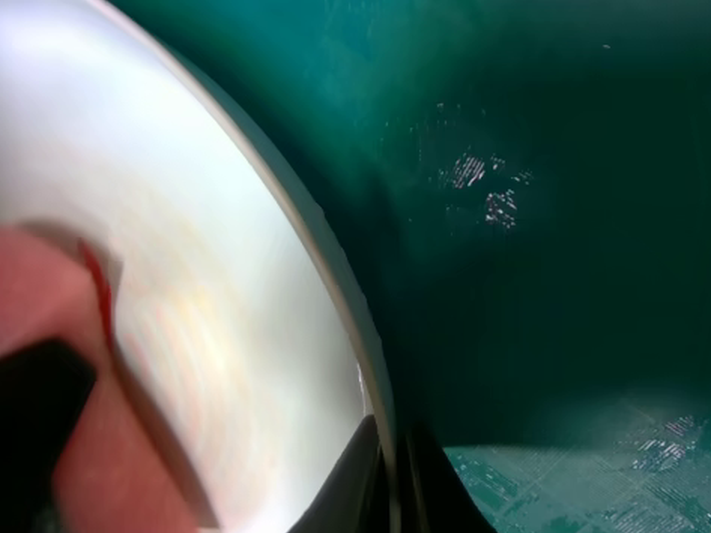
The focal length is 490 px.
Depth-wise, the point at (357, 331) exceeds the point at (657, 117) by 1 in.
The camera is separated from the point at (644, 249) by 3 in.
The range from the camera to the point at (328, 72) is 3 in.
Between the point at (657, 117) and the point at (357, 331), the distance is 2 in.
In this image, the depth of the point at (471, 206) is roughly 3 in.
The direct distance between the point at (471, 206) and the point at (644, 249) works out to 1 in.
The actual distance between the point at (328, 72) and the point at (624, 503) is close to 4 in.
